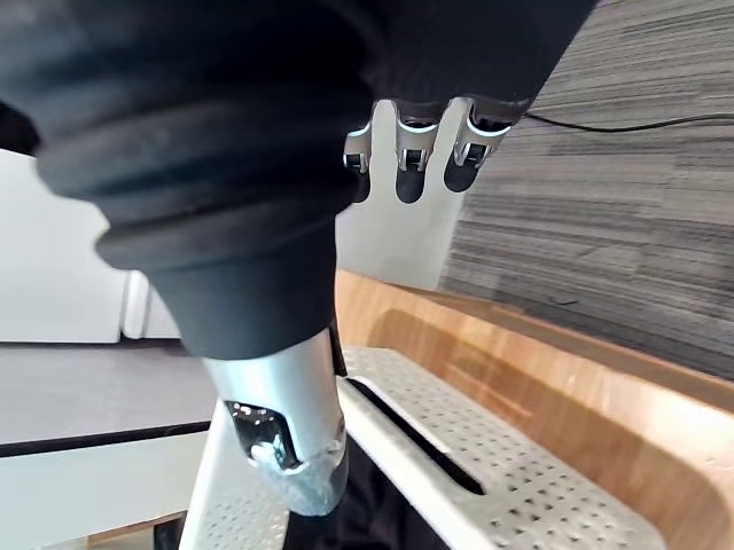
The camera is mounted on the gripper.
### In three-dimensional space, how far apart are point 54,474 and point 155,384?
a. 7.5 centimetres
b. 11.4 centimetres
b

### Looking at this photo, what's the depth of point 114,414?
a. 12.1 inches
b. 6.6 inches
a

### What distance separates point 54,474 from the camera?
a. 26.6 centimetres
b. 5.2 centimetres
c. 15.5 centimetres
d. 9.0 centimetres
a

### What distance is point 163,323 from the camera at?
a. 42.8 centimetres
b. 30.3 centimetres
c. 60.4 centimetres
a

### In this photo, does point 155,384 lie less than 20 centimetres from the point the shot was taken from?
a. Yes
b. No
b

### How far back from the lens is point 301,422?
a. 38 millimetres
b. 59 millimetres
b

